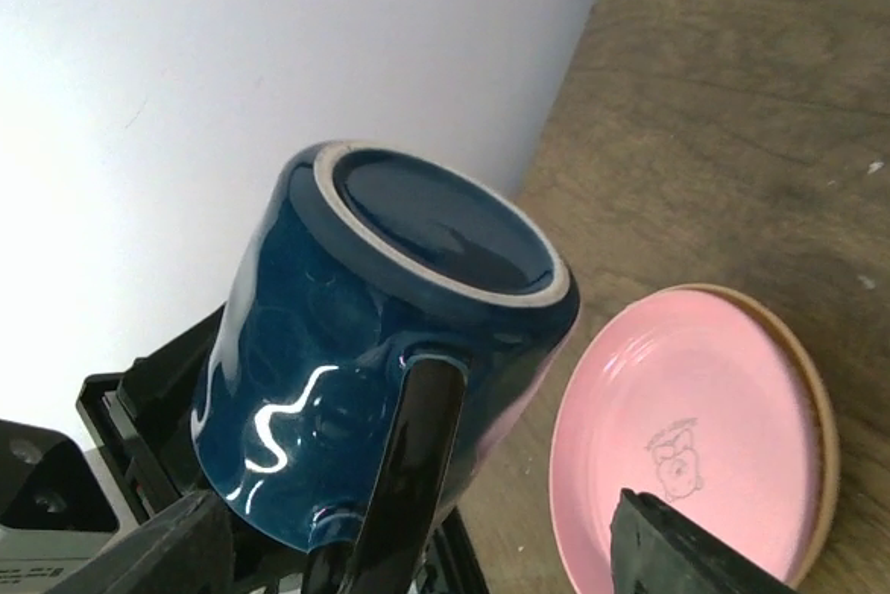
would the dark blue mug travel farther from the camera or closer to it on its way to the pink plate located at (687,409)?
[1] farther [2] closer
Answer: 1
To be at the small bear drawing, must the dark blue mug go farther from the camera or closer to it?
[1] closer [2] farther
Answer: 2
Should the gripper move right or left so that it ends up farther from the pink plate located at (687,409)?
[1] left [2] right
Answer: 1
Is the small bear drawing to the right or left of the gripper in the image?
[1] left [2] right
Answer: 2
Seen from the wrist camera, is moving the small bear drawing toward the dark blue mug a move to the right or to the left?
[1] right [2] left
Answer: 2
